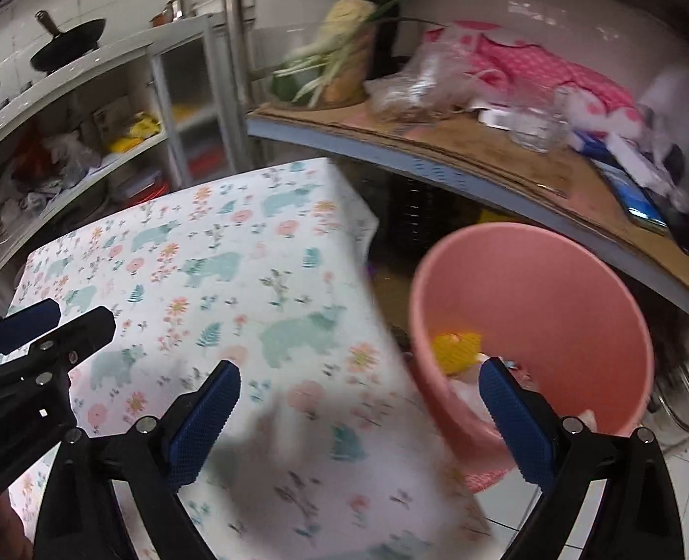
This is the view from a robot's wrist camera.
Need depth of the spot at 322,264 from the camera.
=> 9.8 in or so.
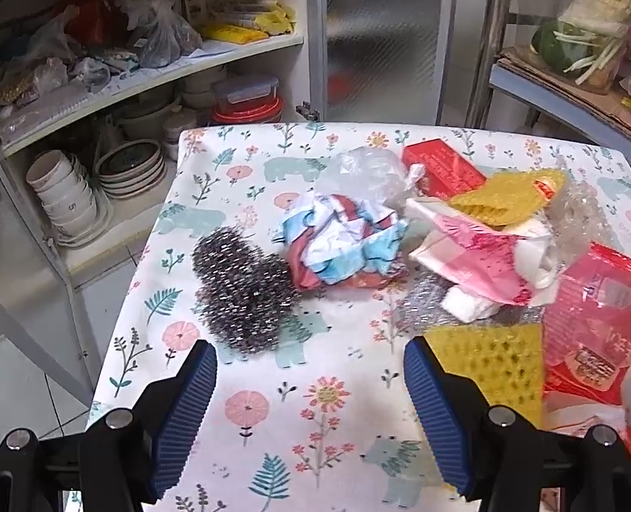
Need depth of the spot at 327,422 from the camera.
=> 7.0 in or so.
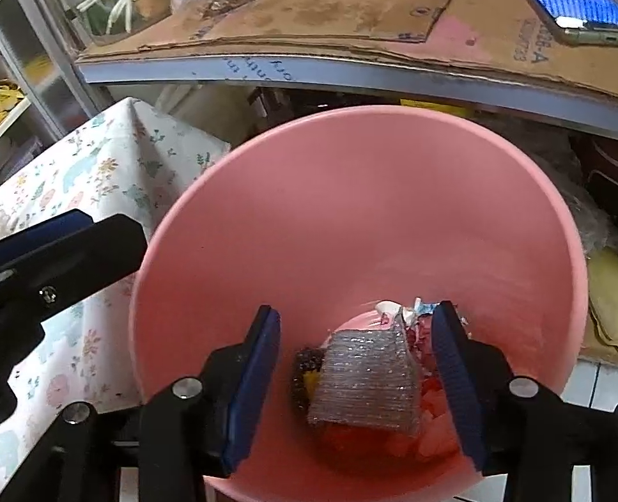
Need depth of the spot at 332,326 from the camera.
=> 15.2 in or so.
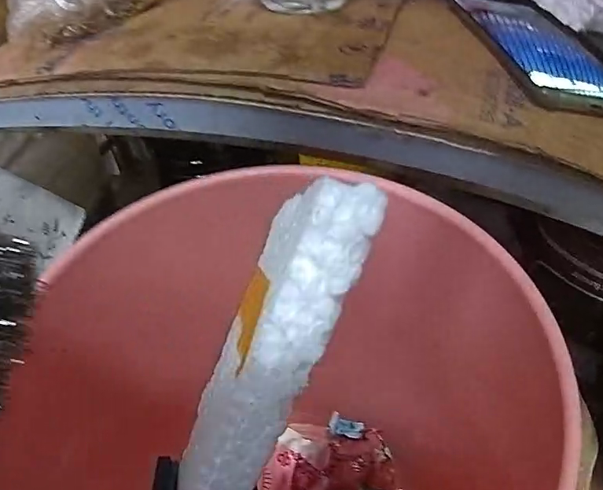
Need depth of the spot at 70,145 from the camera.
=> 22.5 in or so.
